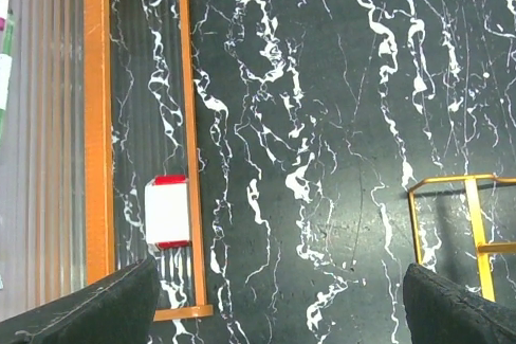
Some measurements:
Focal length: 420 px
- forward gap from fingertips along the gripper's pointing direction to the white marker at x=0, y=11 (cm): 28
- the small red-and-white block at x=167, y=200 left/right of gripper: left
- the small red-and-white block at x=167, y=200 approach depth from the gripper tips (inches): 9
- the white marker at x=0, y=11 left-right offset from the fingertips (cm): left: 24
